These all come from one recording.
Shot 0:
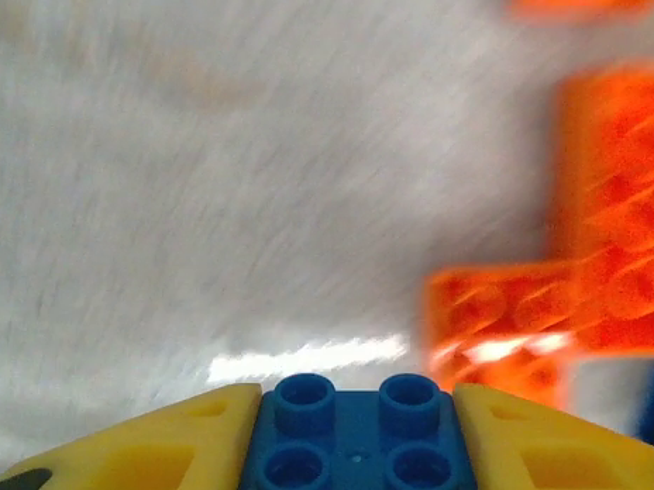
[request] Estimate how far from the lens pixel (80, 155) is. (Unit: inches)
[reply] 5.2
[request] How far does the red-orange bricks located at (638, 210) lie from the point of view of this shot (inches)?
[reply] 4.7
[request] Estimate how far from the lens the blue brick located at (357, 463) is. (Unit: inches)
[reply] 3.1
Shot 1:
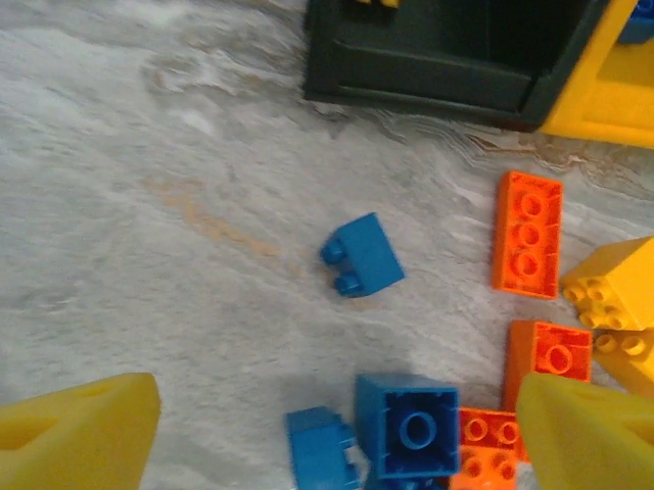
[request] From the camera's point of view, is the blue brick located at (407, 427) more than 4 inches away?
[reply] Yes.
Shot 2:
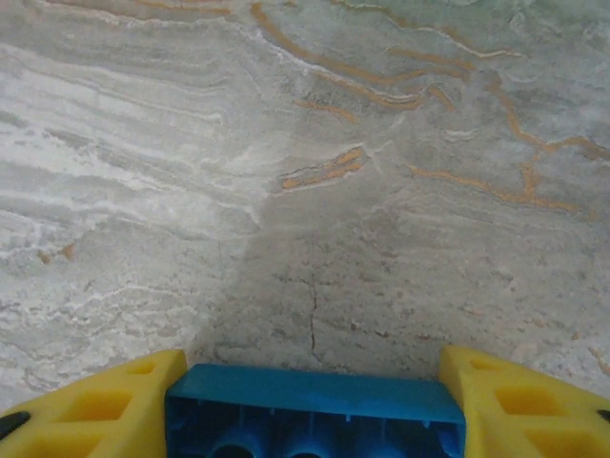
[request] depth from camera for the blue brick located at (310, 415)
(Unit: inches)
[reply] 3.1
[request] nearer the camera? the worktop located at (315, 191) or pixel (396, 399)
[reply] pixel (396, 399)
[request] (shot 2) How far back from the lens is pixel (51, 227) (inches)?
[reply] 4.2
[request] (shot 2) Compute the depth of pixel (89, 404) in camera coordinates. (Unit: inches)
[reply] 2.7
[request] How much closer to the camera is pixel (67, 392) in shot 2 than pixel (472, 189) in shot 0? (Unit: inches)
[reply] 2.7
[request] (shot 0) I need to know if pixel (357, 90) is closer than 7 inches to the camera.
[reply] Yes.
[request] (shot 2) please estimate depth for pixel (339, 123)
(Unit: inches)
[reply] 3.9
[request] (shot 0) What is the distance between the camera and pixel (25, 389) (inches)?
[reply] 5.7
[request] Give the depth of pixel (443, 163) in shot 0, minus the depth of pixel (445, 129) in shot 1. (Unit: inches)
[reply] -3.4
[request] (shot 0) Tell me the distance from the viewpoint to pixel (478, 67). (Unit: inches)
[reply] 5.2
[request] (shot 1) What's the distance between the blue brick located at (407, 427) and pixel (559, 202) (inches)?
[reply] 5.6
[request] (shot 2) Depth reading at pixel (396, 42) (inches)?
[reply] 3.9
